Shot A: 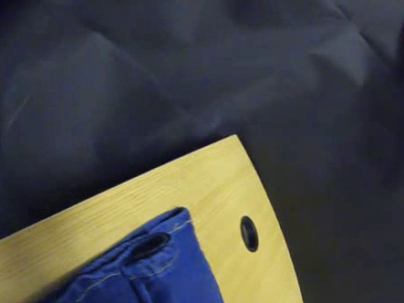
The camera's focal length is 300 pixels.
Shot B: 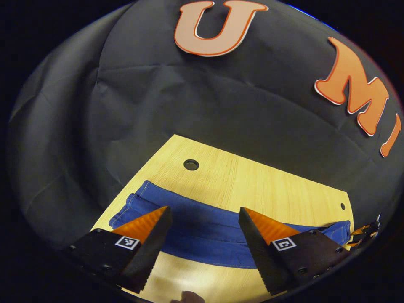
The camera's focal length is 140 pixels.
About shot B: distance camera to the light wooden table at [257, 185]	458 millimeters.
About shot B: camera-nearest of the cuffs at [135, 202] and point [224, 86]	The cuffs at [135, 202].
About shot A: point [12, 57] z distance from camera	417 millimeters.
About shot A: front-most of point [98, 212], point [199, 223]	Point [98, 212].
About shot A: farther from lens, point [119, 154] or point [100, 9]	Point [119, 154].
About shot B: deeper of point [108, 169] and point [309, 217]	Point [108, 169].
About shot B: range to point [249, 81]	319 millimeters.
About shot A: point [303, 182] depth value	525 millimeters.
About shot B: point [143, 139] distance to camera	610 millimeters.
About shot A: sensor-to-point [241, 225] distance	417 millimeters.
